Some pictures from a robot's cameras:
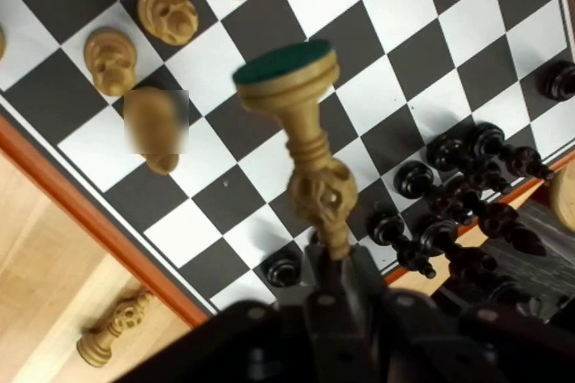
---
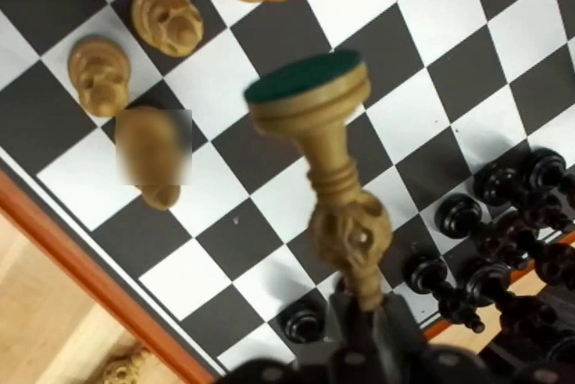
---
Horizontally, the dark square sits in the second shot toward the left.
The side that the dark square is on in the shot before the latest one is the left.
